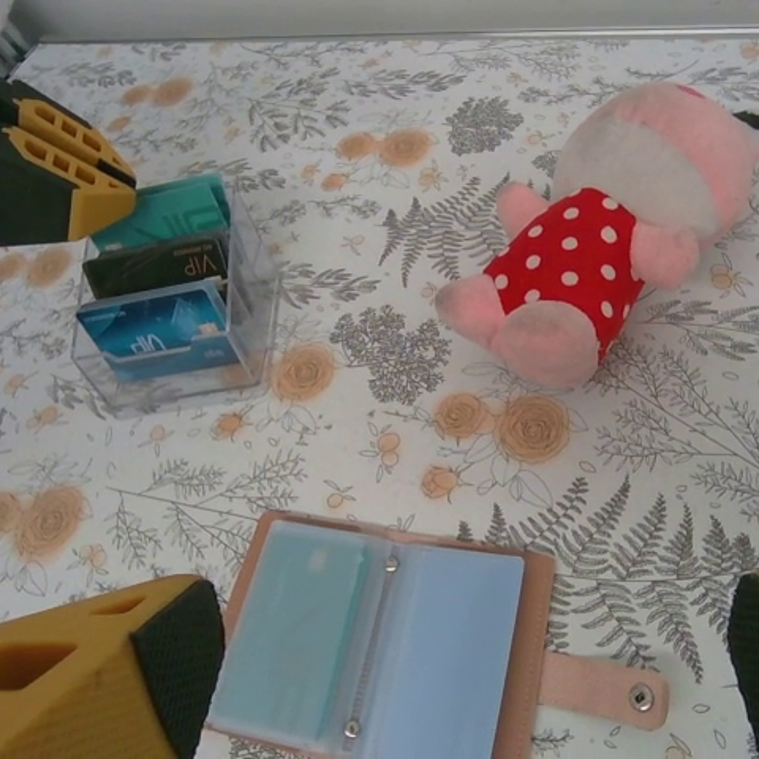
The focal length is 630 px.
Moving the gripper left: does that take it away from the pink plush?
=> Yes
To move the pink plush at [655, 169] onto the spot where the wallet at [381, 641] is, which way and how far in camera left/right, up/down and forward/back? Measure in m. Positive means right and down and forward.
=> -0.132, +0.225, -0.013
